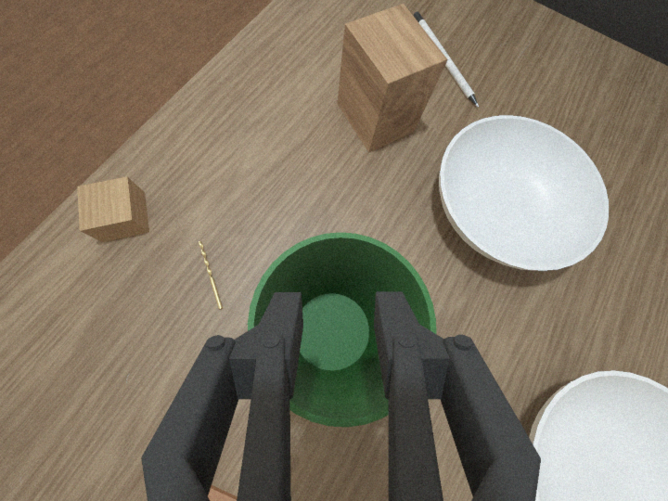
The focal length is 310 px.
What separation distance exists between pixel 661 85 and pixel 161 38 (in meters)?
1.71

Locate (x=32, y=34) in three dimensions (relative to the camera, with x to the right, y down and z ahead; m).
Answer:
(-1.303, -0.931, 1.347)

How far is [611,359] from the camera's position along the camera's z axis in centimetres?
25.4

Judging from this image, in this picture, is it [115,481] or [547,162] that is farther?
[547,162]

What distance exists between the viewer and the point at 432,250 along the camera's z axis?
27.1 centimetres

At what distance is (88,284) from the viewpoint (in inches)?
9.64

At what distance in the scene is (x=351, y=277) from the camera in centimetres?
21.3

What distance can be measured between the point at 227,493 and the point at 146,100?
1.50m

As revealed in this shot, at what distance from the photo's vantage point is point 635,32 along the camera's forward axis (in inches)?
15.33

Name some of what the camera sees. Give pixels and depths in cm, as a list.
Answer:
- block (112, 210): 23.6 cm
- bowl (522, 193): 29.0 cm
- cup (340, 321): 24.5 cm
- pen (450, 63): 32.7 cm

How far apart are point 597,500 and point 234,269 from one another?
0.31m

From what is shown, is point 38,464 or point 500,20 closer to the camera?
point 38,464

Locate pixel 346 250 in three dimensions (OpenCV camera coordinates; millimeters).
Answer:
(7, 0, 177)

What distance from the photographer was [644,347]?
0.848 ft

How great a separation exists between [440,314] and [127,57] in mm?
1710

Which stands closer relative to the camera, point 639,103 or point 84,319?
point 84,319

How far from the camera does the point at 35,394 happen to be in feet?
0.72

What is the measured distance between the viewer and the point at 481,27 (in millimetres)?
355
